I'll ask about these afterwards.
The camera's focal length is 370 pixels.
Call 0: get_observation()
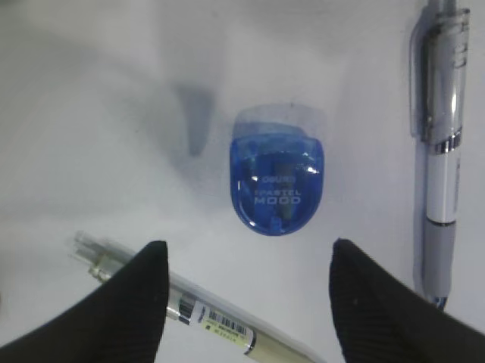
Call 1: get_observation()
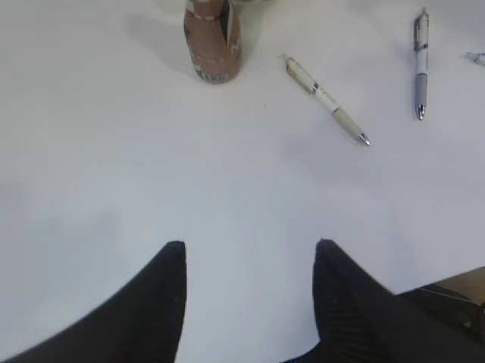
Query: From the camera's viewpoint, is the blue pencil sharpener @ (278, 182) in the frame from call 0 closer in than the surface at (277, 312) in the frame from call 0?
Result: Yep
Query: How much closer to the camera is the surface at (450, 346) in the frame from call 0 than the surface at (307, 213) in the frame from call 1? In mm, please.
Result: 330 mm
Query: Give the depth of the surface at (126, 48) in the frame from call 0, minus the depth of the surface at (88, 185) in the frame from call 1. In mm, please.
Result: -273 mm
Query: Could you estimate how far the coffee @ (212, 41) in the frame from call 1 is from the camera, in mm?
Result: 362 mm
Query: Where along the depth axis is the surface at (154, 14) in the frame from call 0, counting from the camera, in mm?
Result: 134 mm
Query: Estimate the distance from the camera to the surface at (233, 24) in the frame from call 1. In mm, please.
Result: 360 mm
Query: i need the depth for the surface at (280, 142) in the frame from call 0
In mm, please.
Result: 144 mm
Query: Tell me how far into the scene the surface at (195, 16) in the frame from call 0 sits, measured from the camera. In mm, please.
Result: 134 mm
